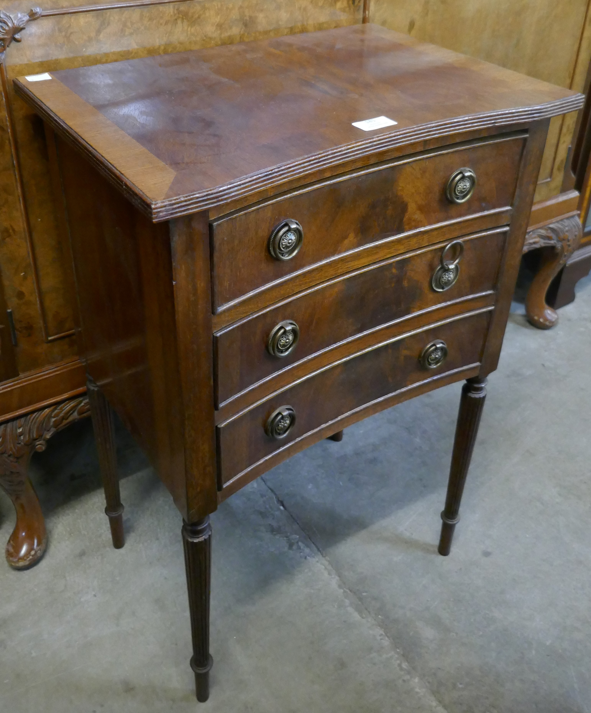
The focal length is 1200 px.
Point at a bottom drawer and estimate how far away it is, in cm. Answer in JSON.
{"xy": [345, 391], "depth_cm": 152.2}
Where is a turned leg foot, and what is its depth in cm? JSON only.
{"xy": [198, 600], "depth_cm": 153.5}
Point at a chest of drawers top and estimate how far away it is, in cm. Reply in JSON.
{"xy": [276, 115], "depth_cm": 137.3}
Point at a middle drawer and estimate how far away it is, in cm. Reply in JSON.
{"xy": [349, 310], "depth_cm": 144.2}
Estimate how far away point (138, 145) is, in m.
1.285
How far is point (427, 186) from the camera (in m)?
1.407
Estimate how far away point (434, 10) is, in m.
1.892
